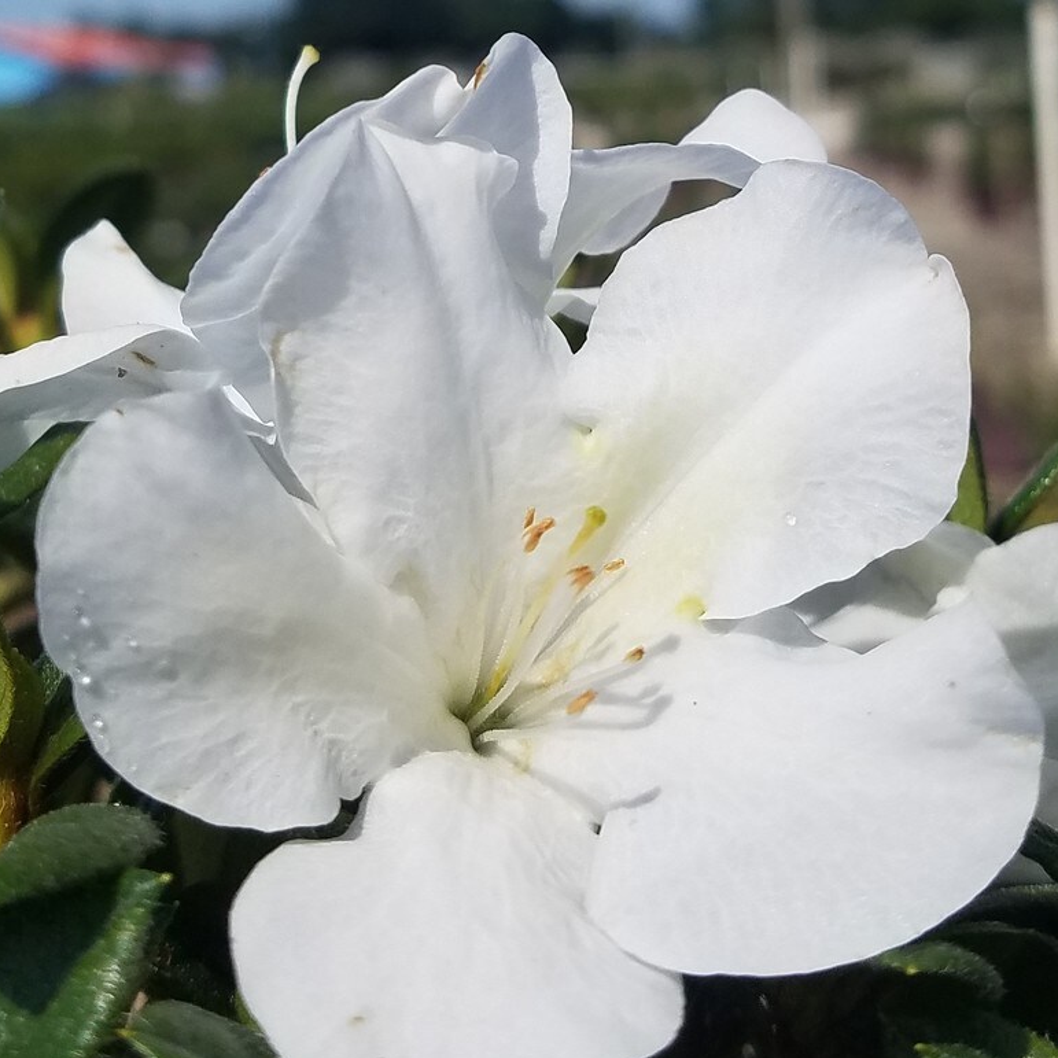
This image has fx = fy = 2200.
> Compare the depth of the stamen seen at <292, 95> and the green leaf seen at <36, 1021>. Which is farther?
stamen
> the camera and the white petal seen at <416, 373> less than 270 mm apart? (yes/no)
Yes.
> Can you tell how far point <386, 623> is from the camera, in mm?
157
